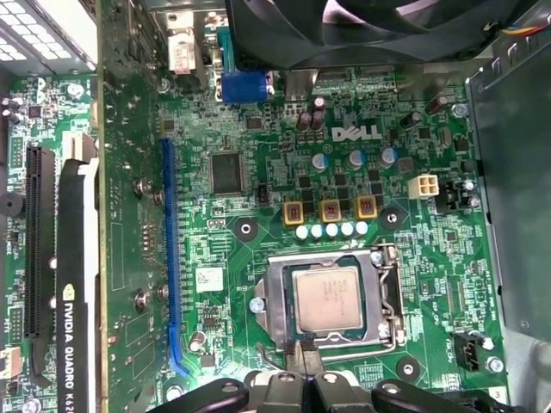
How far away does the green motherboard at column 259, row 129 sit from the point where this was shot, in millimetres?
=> 179
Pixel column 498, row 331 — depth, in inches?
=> 6.7
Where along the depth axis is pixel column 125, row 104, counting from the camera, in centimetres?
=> 12.0
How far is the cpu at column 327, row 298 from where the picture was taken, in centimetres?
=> 16.5
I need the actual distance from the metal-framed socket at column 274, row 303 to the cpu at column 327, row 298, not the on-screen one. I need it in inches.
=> 1.0
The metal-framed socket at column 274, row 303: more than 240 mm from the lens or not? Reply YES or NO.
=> NO
